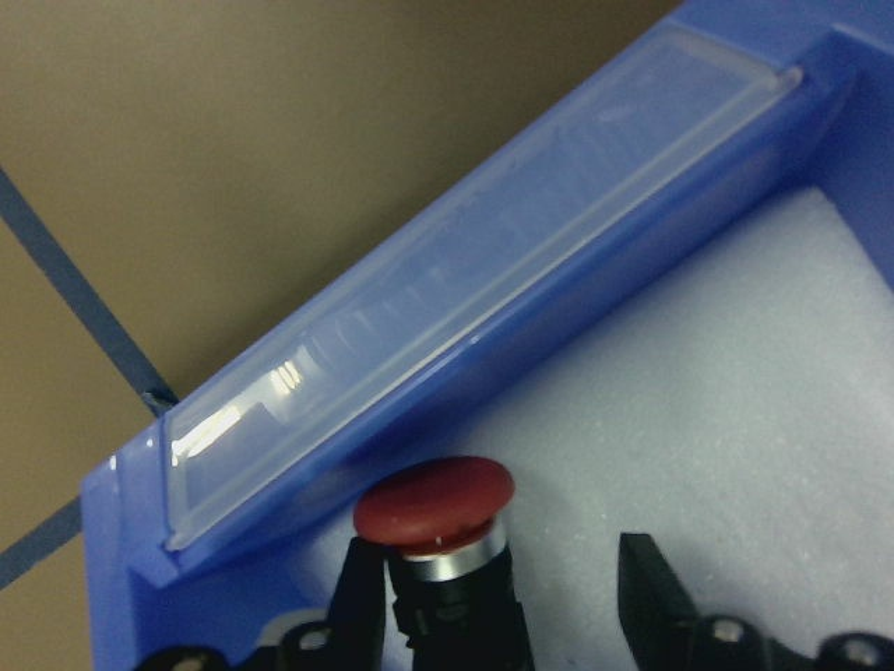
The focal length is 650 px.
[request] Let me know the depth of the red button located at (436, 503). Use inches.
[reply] 5.7
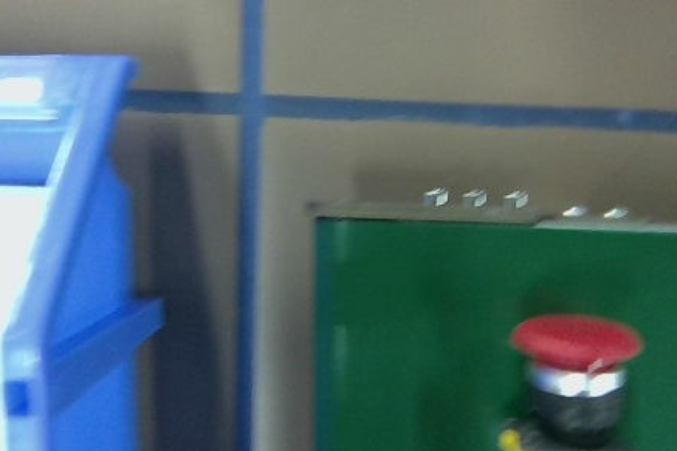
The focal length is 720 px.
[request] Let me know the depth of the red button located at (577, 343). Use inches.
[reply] 10.3
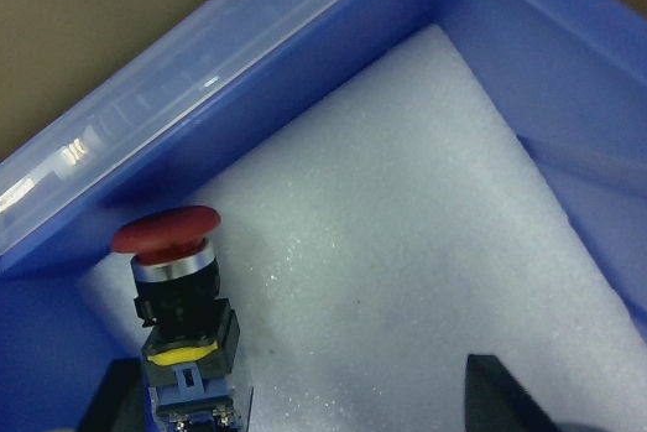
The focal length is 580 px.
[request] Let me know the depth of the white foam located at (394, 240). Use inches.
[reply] 8.4
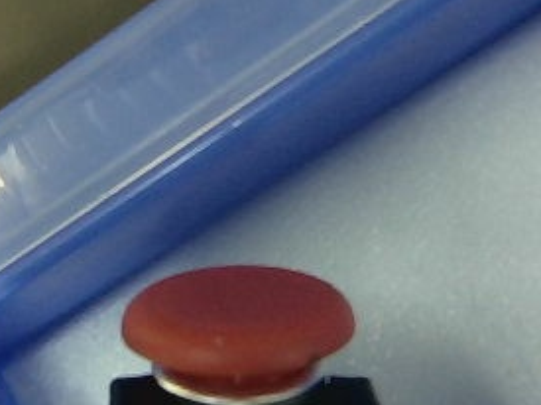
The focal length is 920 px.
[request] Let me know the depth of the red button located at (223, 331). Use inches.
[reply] 5.6
